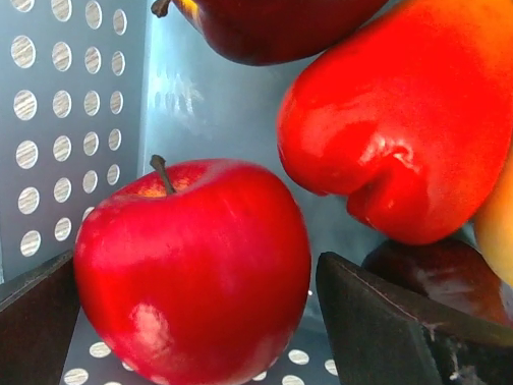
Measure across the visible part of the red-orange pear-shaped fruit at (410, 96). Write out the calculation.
True size: about 5.7 cm
Edge pixels: (363, 27), (482, 201)
Size in the image = sqrt((482 - 363)^2 + (201 - 27)^2) = 211 px
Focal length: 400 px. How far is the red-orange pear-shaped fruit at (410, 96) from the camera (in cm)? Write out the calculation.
Distance from the camera = focal length * true size / size in the image = 400 * 5.7 / 211 = 10.8 cm
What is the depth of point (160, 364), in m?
0.109
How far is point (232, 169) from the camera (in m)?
0.119
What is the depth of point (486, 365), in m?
0.060
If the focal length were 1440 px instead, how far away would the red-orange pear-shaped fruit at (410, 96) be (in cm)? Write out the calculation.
Distance from the camera = focal length * true size / size in the image = 1440 * 5.7 / 211 = 38.9 cm
